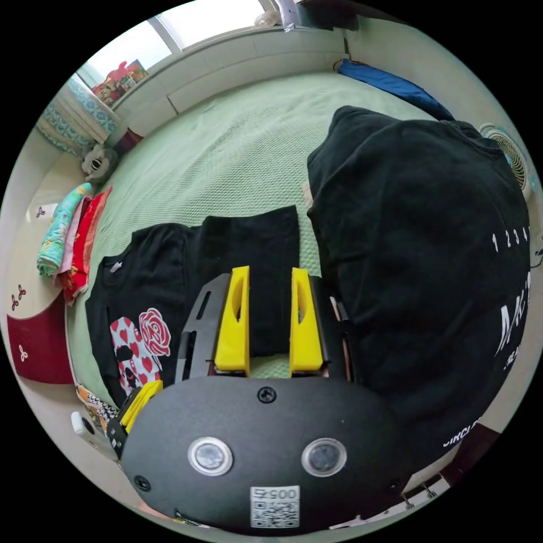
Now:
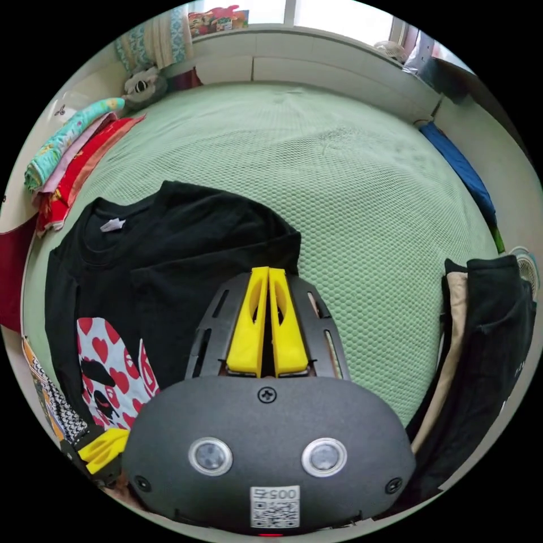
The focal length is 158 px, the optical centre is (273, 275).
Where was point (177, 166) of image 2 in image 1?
[139, 218]
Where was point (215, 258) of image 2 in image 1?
[158, 259]
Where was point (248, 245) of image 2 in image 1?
[169, 246]
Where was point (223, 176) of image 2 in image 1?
[158, 215]
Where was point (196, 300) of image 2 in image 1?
[154, 282]
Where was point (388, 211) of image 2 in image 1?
[253, 174]
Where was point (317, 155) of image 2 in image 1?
[206, 166]
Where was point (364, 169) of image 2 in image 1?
[239, 153]
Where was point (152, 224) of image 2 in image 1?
[133, 257]
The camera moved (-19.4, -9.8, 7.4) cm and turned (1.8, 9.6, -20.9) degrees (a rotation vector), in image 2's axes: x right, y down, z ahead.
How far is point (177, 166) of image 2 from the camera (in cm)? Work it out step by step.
Match in image 1: (139, 218)
Lens distortion: too large to triangulate
Depth by eye: about 21.7 cm
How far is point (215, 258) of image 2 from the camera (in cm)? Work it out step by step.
Match in image 1: (158, 259)
Lens distortion: too large to triangulate
Depth by eye: about 16.3 cm
